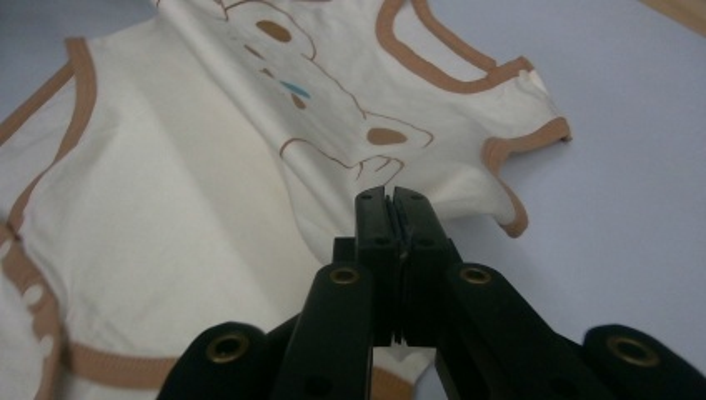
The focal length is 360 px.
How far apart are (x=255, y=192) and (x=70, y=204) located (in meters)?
0.096

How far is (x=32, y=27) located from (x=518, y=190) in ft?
1.136

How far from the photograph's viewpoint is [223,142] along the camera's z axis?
21.3 cm

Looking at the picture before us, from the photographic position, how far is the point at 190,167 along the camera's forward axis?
0.670 feet

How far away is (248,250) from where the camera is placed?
0.597 ft

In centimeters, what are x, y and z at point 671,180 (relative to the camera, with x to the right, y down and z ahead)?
(19.2, -1.1, 21.5)

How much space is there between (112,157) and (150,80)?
0.061m

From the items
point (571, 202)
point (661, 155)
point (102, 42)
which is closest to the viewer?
point (571, 202)

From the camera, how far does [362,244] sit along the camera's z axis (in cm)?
7.9

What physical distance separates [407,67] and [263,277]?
0.553ft

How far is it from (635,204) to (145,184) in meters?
0.276

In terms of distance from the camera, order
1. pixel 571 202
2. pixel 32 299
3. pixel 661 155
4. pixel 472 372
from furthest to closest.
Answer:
pixel 661 155
pixel 571 202
pixel 32 299
pixel 472 372

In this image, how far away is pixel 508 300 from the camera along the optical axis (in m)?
0.064

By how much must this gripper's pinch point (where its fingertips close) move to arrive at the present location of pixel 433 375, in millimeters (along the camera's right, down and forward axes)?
(27, 71, 46)

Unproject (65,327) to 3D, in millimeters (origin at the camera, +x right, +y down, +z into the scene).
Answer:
(-128, 57, 160)

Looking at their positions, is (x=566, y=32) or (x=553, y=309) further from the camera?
(x=566, y=32)

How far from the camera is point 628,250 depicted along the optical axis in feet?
0.629

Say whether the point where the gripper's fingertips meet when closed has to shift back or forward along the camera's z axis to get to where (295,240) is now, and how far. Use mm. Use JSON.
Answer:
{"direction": "forward", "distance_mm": 73}

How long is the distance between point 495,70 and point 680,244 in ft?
0.486

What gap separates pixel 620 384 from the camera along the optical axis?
0.050 metres

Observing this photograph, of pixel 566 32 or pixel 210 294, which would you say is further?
pixel 566 32

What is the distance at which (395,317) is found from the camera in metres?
0.081

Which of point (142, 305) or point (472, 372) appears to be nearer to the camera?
point (472, 372)

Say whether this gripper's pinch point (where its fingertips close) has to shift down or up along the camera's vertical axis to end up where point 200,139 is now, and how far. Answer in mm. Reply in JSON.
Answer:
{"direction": "up", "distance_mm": 42}

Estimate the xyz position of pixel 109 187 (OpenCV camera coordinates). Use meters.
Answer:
(-0.133, -0.007, 0.196)

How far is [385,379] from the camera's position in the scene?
0.510ft

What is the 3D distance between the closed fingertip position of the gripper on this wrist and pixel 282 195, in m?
0.098
